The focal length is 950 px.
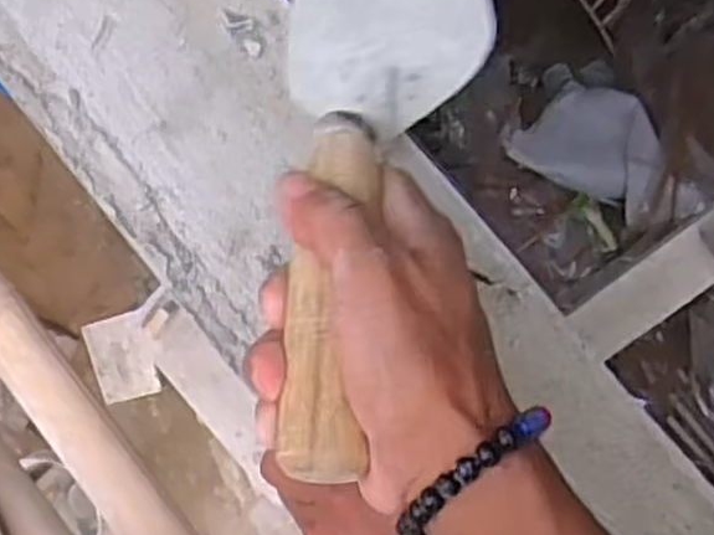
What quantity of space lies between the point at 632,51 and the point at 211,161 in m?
1.86

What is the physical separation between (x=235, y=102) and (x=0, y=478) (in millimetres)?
612

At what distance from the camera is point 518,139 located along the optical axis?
6.388 ft

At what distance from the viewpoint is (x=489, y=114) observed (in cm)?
191.6

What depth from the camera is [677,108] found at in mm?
1796

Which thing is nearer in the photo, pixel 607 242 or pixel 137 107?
pixel 137 107

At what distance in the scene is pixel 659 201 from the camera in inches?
69.90

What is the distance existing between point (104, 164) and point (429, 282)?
7.74 inches

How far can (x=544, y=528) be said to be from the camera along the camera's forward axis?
0.27 metres

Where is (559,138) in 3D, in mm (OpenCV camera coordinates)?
(397, -251, 1915)

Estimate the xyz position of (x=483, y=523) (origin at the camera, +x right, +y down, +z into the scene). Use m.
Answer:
(0.038, 0.076, 0.280)

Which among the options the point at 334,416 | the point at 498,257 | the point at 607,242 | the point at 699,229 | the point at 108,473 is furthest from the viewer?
the point at 607,242

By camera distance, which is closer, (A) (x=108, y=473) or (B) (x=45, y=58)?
(B) (x=45, y=58)

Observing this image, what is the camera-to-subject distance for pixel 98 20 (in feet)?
1.42

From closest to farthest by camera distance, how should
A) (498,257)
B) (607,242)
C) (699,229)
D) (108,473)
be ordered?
(498,257) < (699,229) < (108,473) < (607,242)

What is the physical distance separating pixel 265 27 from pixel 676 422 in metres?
1.71

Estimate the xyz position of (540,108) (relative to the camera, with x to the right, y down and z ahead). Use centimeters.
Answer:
(36.9, -31.6, 196.1)

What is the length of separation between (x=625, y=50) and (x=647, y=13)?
0.09 m

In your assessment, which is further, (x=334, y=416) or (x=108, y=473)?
(x=108, y=473)

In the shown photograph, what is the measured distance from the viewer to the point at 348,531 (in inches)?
14.64

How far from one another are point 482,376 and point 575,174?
5.355 feet

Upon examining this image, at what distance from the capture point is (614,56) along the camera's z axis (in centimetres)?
208.9

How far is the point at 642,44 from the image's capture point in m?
2.09
